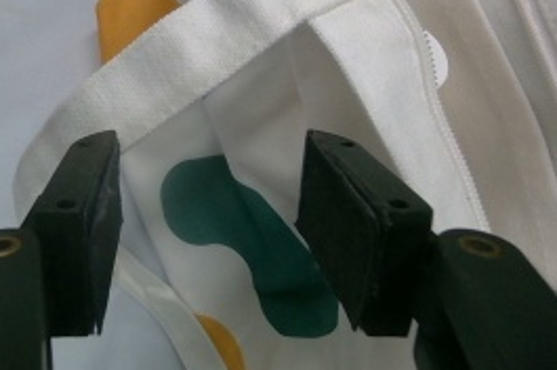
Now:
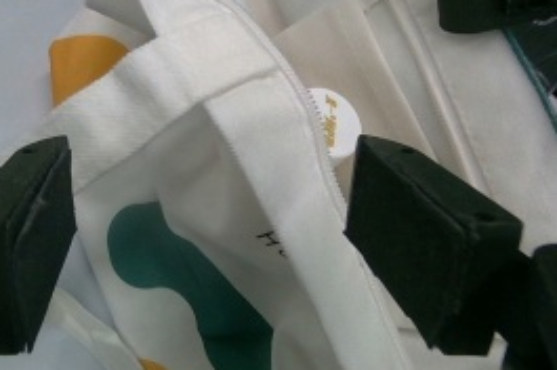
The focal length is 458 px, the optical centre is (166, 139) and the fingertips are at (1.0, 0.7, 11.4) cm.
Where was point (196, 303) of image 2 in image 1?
[253, 259]
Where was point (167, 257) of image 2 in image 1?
[223, 213]
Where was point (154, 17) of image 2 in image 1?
out of view
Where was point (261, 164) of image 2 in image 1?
[371, 83]
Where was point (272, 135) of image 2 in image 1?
[381, 54]
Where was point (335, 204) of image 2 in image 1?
[441, 133]
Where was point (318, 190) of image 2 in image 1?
[426, 116]
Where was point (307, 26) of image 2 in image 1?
out of view
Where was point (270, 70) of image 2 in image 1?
out of view
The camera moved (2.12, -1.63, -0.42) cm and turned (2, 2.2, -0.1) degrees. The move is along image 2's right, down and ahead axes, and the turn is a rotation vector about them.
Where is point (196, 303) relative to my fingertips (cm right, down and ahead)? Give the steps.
Same point in image 1: (253, 259)
Lens distortion: small
Corrected for the turn = (253, 259) rotated by (-2, -2.2, 0.1) degrees = (235, 276)
Parallax in x = 235 - 196 = 39 px
Pixels from centre = 235 - 166 = 69 px
Depth = (focal length * move right - pixels from centre * move ahead) / parallax = (458 * 2.12 - 69 * (-0.42)) / 39 = (970.96 - (-28.98)) / 39 = 999.94 / 39 = 25.6 cm
Right of the camera = (x - centre x) * depth / focal length = (196 - 166) * 25.6 / 458 = 1.7 cm
Down from the camera = (y - centre y) * depth / focal length = (303 - 139) * 25.6 / 458 = 9.2 cm
From the fingertips = (right, down, depth) - fingertips = (1.7, 9.2, 25.6) - (1.0, 0.7, 11.4) = (0.7, 8.5, 14.2) cm
Would closing now pinch that exact spot? no
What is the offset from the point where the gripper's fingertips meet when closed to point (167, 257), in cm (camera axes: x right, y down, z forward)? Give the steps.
Same point in image 1: (223, 213)
Lens distortion: small
Corrected for the turn = (223, 213) rotated by (-2, -2.2, 0.1) degrees = (205, 229)
Parallax in x = 205 - 167 = 38 px
Pixels from centre = 205 - 166 = 39 px
Depth = (focal length * move right - pixels from centre * move ahead) / parallax = (458 * 2.12 - 39 * (-0.42)) / 38 = (970.96 - (-16.38)) / 38 = 987.34 / 38 = 26.0 cm
Right of the camera = (x - centre x) * depth / focal length = (167 - 166) * 26.0 / 458 = 0.1 cm
Down from the camera = (y - centre y) * depth / focal length = (257 - 139) * 26.0 / 458 = 6.7 cm
From the fingertips = (right, down, depth) - fingertips = (0.1, 6.7, 26.0) - (1.0, 0.7, 11.4) = (-0.9, 6.0, 14.6) cm
Would closing now pinch that exact spot? no
